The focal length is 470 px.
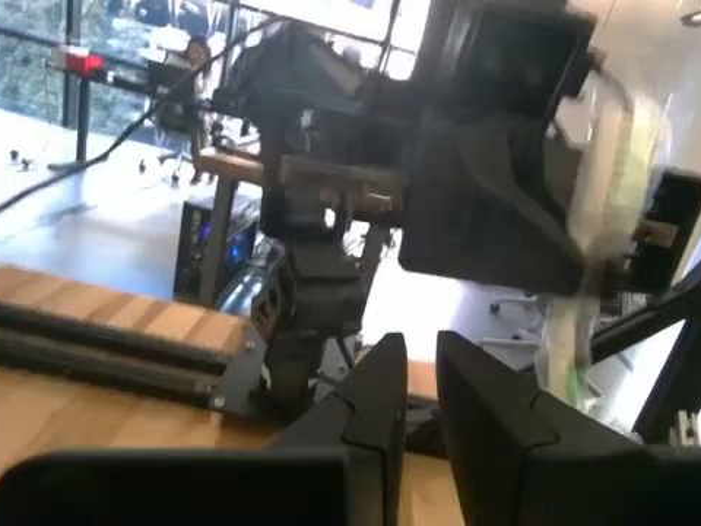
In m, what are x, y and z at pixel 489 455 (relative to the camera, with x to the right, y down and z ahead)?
(0.021, 0.028, 0.068)

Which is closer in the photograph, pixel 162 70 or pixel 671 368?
pixel 671 368

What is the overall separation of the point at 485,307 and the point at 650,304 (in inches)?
109.16

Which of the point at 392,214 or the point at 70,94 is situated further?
the point at 70,94

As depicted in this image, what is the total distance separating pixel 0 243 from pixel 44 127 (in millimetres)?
2287

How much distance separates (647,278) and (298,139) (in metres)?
0.171

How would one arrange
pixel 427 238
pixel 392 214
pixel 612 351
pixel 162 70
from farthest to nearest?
pixel 162 70, pixel 612 351, pixel 392 214, pixel 427 238

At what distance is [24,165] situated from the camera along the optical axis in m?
3.718

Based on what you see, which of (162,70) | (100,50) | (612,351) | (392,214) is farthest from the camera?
(100,50)

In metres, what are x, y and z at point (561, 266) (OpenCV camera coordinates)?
(0.059, 0.001, 0.128)

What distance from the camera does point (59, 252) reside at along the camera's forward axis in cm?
261.1

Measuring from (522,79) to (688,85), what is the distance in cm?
427.6

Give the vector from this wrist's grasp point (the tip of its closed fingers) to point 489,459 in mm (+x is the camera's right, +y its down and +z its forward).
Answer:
(3, 9, -40)

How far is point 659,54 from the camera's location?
356.0cm

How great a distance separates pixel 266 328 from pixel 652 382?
1.266ft

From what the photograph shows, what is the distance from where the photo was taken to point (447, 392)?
90mm

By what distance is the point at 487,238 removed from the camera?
0.154 m

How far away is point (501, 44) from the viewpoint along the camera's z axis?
0.191 m

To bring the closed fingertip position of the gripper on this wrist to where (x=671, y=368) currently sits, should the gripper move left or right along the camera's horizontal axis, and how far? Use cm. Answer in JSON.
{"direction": "right", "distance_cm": 27.9}

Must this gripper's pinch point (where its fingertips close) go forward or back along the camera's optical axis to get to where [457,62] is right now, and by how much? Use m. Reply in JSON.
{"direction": "forward", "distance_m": 0.091}

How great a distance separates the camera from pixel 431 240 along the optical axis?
0.176 meters

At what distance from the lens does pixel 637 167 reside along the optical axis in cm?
11.5

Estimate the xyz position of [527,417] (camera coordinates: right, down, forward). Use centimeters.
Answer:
(2.5, 2.1, 6.4)

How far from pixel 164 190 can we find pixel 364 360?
437.3cm

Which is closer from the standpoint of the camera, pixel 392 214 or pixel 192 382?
pixel 392 214

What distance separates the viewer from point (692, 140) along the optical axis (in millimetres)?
3413

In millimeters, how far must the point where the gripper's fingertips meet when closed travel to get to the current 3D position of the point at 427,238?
75
